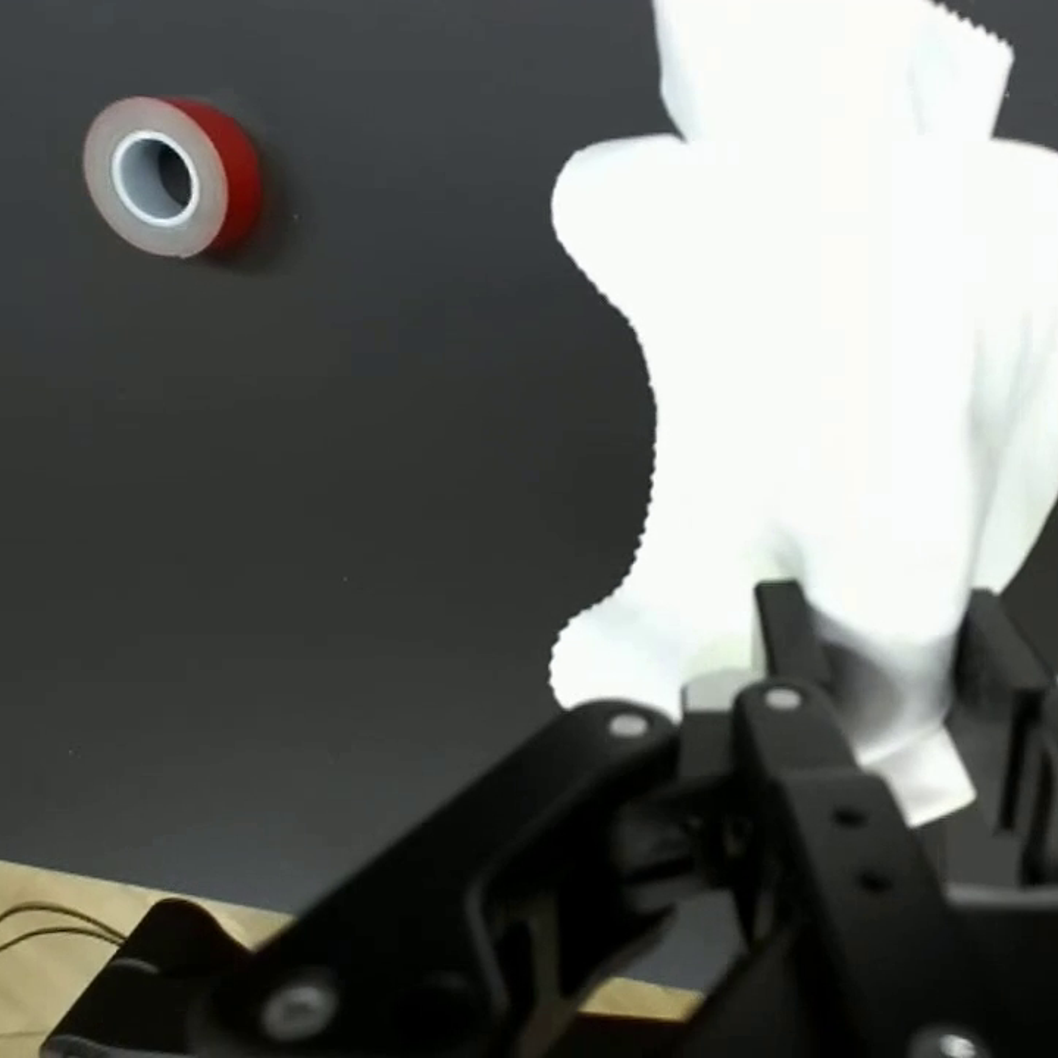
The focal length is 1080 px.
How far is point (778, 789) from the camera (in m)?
0.103
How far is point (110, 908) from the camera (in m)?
1.605
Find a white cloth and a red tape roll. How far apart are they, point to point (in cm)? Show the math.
White cloth: pixel (873, 269), depth ~ 16.3 cm
Red tape roll: pixel (174, 174), depth ~ 37.9 cm
Difference in the image plane ~ 22.5 cm
Depth difference = 37.9 - 16.3 = 21.6 cm
Distance = sqrt(difference in the image plane**2 + depth difference**2) = sqrt(22.5**2 + 21.6**2) = 31.2 cm
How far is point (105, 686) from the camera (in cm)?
48.9
